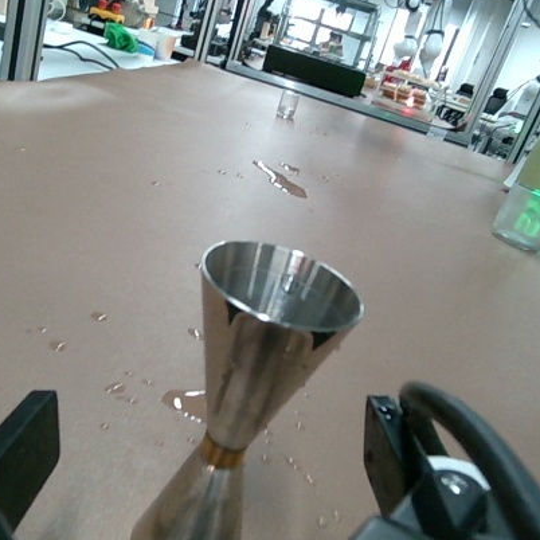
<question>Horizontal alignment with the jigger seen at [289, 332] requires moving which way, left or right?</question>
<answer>I'm going with right.</answer>
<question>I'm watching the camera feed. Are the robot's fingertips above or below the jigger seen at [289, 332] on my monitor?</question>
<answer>The robot's fingertips appear below the jigger seen at [289, 332] in the picture.</answer>
